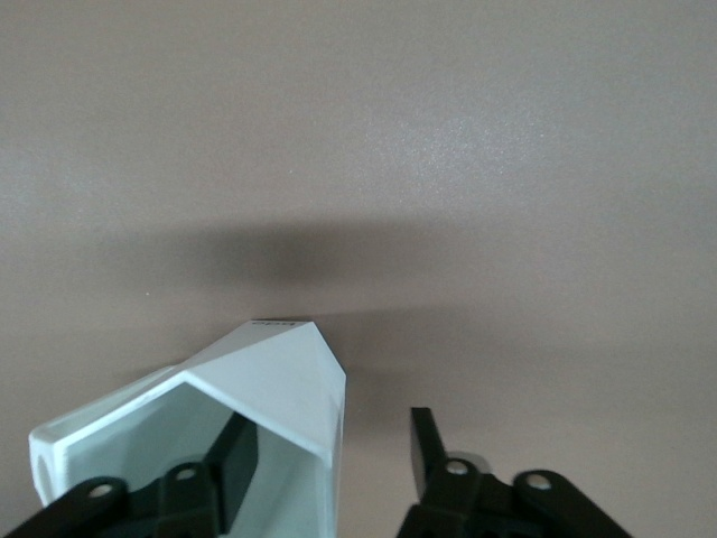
Q1. How far does point (521, 204) lie from the point of view of this shot? Roughly is fine.
A1. about 196 mm

Q2. Guess how far point (244, 146) is from the lens. Roughly is fine.
A2. about 200 mm

Q3. What's the depth to point (606, 406)? Roughly is fine.
A3. about 209 mm

Q4. Can you estimate how far point (692, 325) is from point (521, 204)? Roughly is fine.
A4. about 99 mm

Q5. I want to know how far point (99, 164) is from the camera. Roughly is fine.
A5. about 206 mm

Q6. camera to point (199, 141) distance pls
Roughly is fine.
A6. about 201 mm

